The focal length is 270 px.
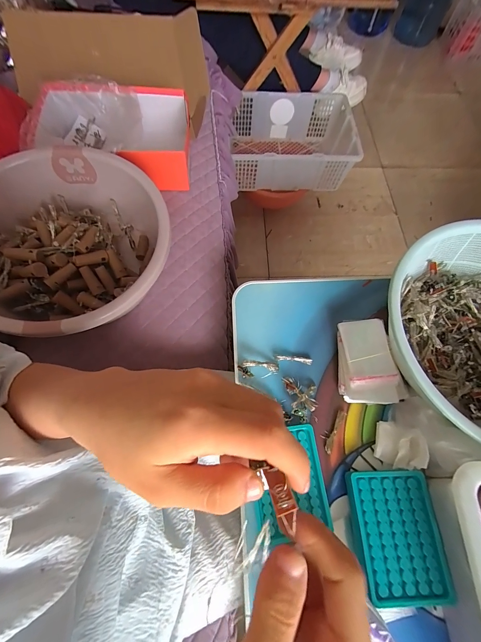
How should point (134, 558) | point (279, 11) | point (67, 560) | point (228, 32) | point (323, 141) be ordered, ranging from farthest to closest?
point (323, 141)
point (228, 32)
point (279, 11)
point (134, 558)
point (67, 560)

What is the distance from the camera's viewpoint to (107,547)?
29.4 cm

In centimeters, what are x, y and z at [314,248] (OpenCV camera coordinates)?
(30.3, -29.9, 111.9)

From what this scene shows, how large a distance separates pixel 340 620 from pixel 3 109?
856 mm

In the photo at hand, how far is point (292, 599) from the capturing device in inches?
4.46

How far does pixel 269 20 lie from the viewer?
84.3 centimetres

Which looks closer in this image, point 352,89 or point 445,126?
point 352,89

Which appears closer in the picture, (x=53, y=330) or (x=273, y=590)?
(x=273, y=590)

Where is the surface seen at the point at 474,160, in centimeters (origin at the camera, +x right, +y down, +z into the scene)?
(115.3, -78.8, 134.6)

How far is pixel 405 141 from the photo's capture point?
1325 millimetres

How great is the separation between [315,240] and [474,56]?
135.2 cm

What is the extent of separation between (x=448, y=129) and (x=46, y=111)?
5.879 ft

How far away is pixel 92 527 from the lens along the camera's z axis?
25.0cm

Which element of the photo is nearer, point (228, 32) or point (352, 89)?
point (228, 32)

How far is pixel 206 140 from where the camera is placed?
69.5cm

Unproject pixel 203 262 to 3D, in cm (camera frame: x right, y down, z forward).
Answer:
(-7.8, -12.4, 57.9)

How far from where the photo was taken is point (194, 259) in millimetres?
575

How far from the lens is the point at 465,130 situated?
140.5 centimetres

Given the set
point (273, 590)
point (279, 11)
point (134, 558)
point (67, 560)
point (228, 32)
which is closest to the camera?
point (273, 590)

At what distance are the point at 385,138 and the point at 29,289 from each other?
153.7cm

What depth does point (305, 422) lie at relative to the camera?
1.289 feet

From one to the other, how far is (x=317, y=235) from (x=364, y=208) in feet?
0.844

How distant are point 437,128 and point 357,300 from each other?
5.180 ft
